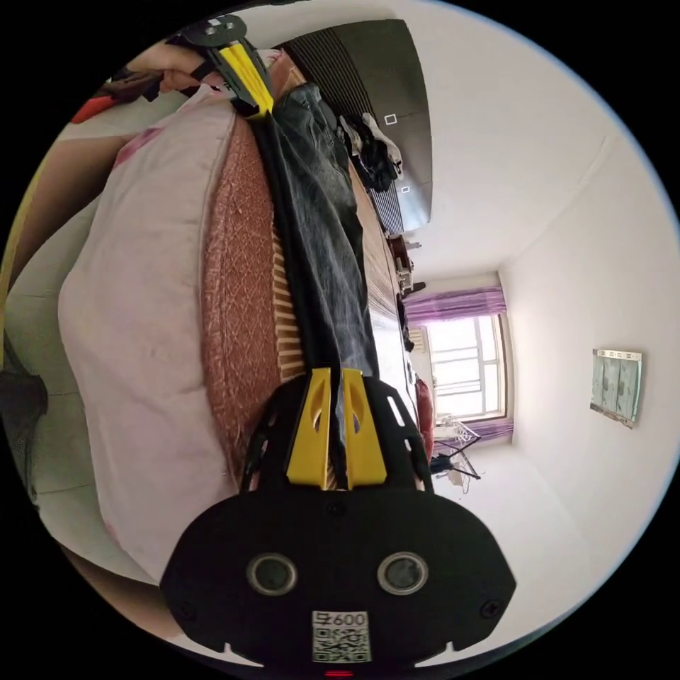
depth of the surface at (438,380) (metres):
4.385
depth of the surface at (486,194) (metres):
1.507
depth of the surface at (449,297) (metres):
4.027
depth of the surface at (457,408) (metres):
4.189
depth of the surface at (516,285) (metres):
3.046
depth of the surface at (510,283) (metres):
3.234
